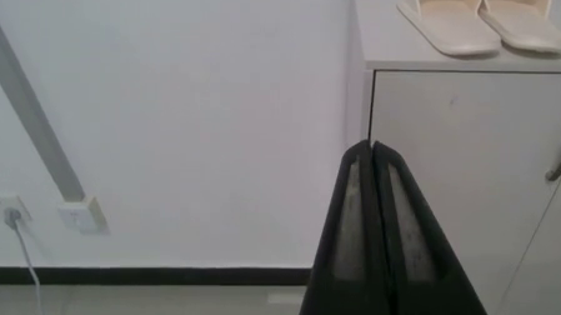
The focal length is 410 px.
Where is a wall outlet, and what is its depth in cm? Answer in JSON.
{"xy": [80, 213], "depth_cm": 71.7}
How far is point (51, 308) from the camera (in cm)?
82.9
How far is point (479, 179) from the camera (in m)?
0.420
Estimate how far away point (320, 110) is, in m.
0.629
